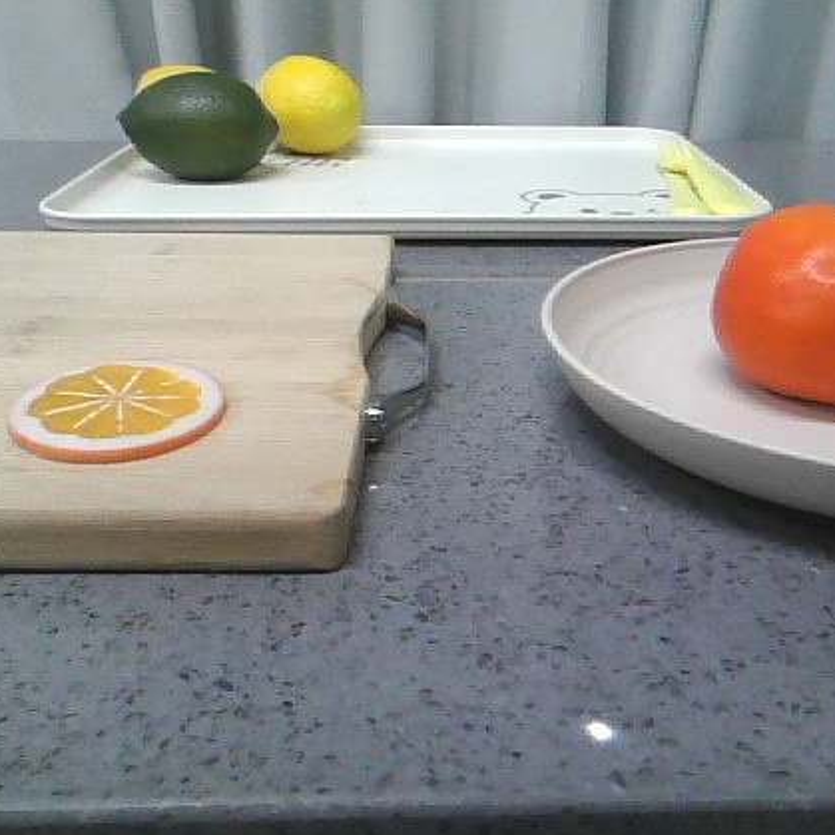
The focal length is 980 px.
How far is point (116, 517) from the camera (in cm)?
22.8
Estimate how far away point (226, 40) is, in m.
0.817
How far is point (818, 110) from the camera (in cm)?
81.8
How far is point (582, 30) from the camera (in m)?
0.723
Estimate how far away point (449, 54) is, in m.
0.811
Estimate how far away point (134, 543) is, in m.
0.229
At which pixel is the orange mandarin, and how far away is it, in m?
(820, 301), 0.280 m
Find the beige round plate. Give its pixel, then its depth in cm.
(634, 333), 36.3 cm
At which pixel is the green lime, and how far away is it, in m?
(194, 126), 0.573 m
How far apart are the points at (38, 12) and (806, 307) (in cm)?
63.4
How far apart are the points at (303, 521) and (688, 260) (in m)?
0.222
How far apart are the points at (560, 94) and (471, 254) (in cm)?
30.7
